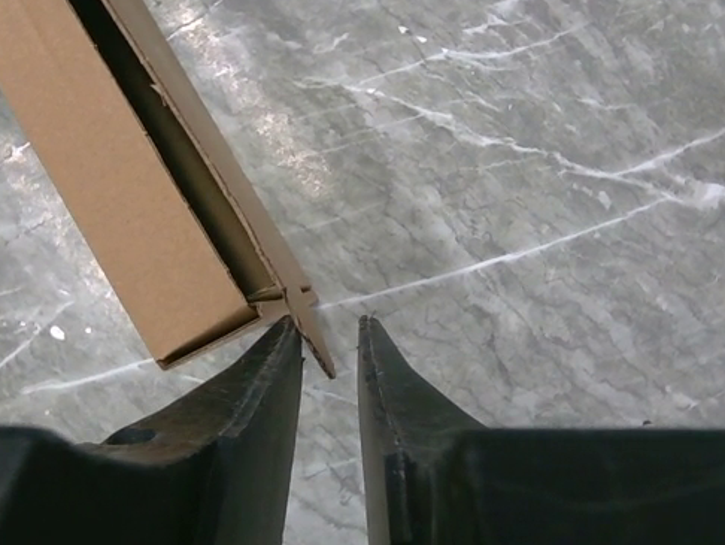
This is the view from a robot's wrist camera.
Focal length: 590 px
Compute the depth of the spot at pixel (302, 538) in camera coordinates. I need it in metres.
0.281 metres
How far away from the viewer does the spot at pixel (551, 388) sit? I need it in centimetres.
28.9 centimetres
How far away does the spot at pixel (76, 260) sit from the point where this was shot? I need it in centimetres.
28.2 centimetres
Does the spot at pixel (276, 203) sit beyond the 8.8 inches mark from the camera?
yes
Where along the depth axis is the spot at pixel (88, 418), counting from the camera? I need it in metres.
0.279 metres
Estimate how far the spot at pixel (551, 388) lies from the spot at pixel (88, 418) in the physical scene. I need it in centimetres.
22.4 centimetres
